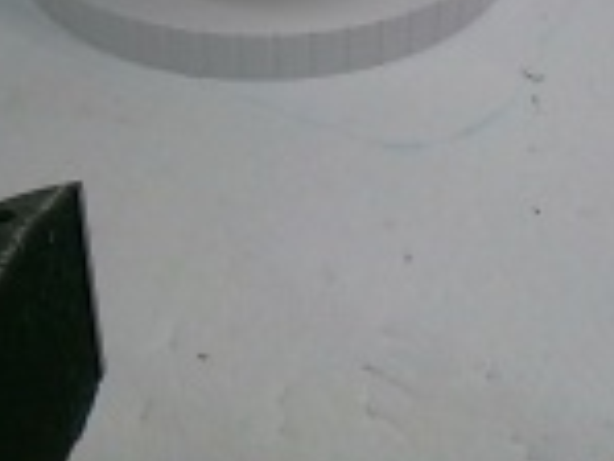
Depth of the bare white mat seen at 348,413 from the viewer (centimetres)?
It's roughly 18.3 centimetres from the lens.

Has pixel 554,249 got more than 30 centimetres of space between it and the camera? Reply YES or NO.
NO

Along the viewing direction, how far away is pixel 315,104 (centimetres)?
Around 25.0 centimetres.

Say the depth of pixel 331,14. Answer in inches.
Looks like 10.1 inches.

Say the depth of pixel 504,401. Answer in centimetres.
18.5 centimetres, roughly.

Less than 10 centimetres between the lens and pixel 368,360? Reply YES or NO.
NO

